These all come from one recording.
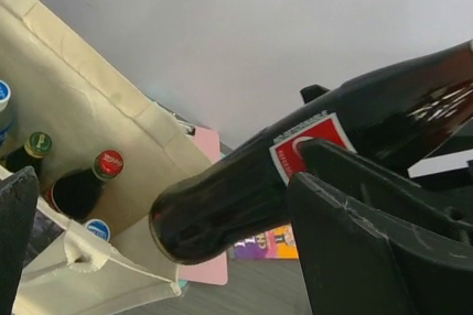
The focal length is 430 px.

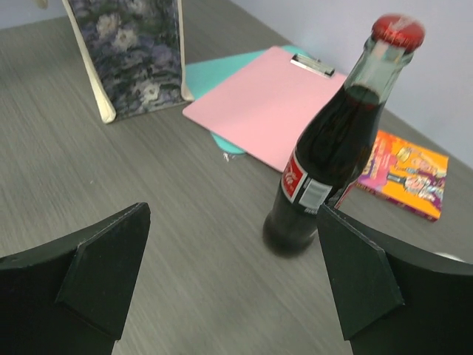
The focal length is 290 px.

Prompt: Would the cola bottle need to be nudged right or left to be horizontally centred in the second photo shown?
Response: left

